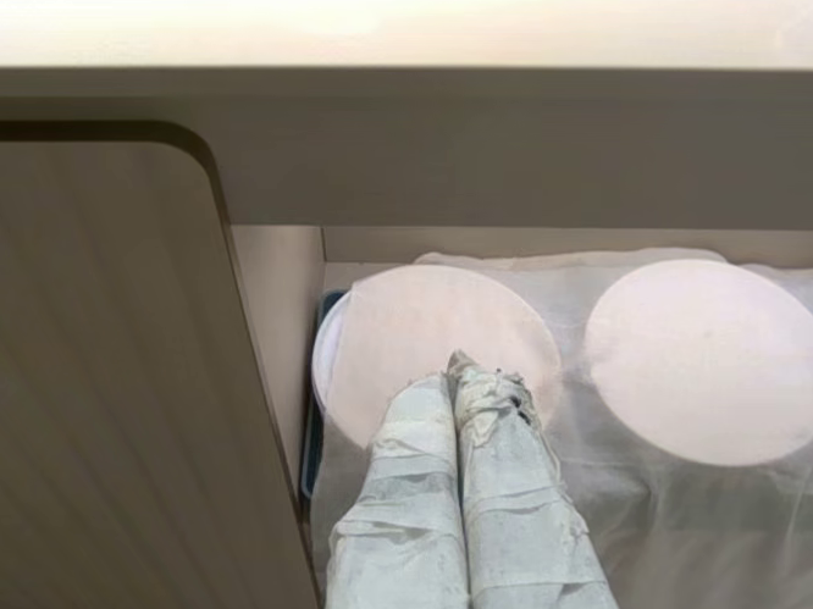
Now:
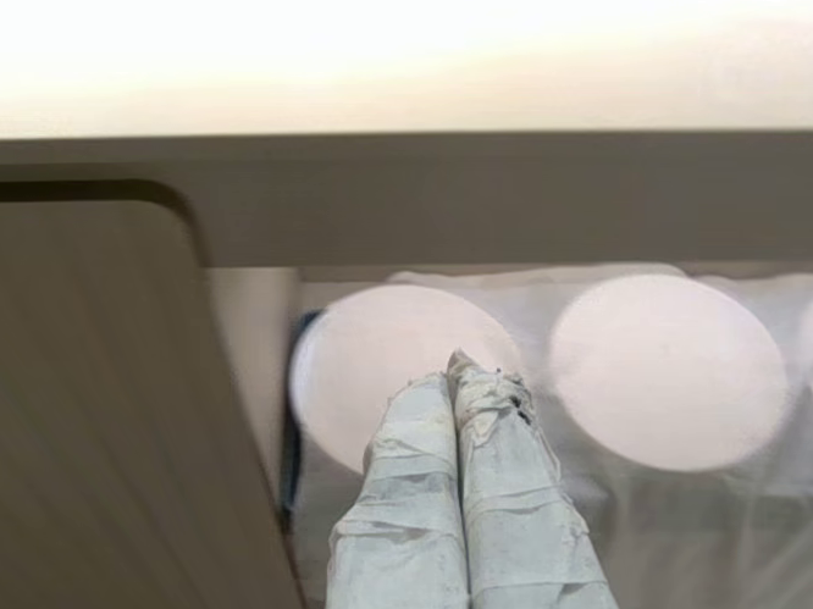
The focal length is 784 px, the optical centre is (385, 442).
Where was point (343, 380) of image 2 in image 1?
[366, 362]
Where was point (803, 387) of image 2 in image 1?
out of view
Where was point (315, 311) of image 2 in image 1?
[339, 292]
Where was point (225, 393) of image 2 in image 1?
[243, 366]
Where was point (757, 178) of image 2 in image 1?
out of view
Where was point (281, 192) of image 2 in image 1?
[312, 136]
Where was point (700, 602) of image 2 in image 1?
[735, 606]
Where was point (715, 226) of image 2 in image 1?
[793, 187]
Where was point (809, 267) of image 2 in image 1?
out of view
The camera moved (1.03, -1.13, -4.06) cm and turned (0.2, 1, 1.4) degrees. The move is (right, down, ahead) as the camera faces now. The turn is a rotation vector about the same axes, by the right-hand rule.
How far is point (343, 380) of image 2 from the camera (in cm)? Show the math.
Same point in image 1: (366, 362)
Lens distortion: small
Corrected for the turn = (366, 362) rotated by (-0.2, -1, -1.4) degrees = (350, 365)
Parallax in y = 365 - 380 = -15 px
Pixels from centre = 365 - 442 = -77 px
Depth = (focal length * move down - pixels from centre * move ahead) / parallax = (784 * (-1.13) - (-77) * (-4.06)) / (-15) = (-885.92 - 312.62) / (-15) = -1198.54 / (-15) = 79.9 cm
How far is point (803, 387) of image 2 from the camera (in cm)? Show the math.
Same point in image 1: out of view, so can't triangulate
Depth by eye: about 78.8 cm
